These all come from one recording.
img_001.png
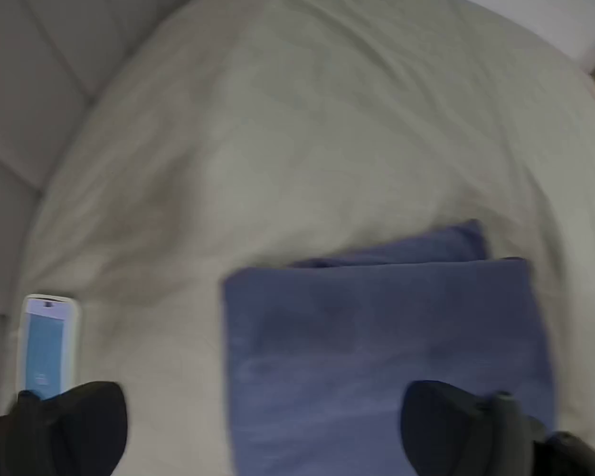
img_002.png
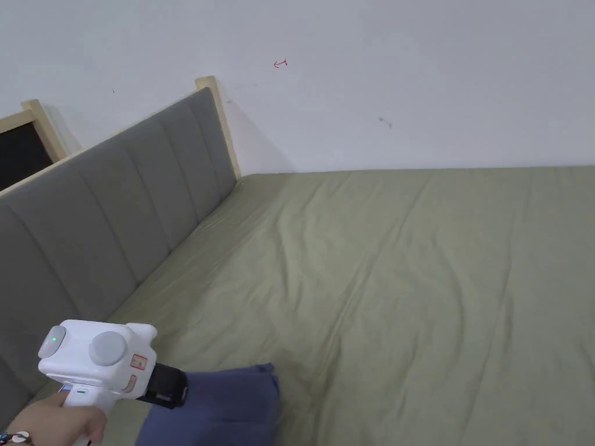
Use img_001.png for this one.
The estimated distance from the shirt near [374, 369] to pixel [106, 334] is 20.7 cm.
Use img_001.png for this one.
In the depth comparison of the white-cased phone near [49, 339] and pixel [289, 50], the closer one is the white-cased phone near [49, 339].
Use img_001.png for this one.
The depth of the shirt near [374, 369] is 16.2 cm.
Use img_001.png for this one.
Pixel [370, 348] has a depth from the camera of 16.5 cm.
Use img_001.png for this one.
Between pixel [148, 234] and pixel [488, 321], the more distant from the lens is pixel [148, 234].
